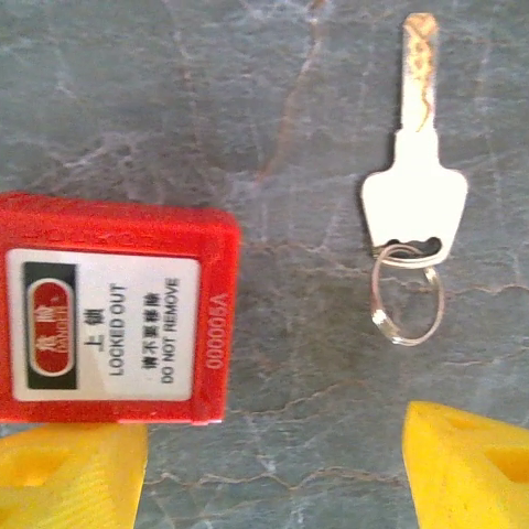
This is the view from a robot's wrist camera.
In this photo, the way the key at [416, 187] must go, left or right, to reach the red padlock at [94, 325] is left.
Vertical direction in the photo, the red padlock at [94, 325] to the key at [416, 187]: up.
